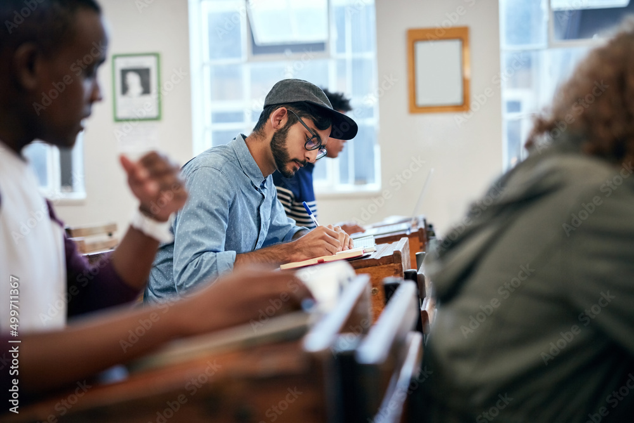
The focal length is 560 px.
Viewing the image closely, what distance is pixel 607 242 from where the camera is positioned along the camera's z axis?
0.65 metres

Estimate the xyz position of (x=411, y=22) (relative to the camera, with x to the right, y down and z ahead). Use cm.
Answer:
(86, -171, 507)

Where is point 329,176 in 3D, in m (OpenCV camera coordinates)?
(0.12, -0.34, 5.40)

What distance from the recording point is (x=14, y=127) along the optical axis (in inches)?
30.2

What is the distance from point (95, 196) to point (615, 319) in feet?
17.8

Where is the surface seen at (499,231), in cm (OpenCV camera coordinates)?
(23, 2, 71)

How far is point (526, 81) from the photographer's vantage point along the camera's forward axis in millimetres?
5270

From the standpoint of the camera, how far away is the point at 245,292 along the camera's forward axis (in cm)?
63

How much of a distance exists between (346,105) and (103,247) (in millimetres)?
1557

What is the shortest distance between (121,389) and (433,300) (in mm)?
1104

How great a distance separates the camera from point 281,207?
224 centimetres

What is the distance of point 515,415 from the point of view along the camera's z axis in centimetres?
71

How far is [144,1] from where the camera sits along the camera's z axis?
5.32 m

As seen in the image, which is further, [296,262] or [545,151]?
[296,262]

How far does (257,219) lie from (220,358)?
1391 mm

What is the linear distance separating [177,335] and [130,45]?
532cm

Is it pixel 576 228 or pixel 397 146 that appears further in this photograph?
pixel 397 146

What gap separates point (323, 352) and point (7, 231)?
47 centimetres

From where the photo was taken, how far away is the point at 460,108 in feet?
16.6

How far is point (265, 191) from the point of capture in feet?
6.50

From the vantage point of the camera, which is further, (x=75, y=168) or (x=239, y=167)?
(x=75, y=168)

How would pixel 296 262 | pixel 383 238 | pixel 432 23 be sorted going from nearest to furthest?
pixel 296 262, pixel 383 238, pixel 432 23

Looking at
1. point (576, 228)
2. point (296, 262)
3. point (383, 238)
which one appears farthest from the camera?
point (383, 238)
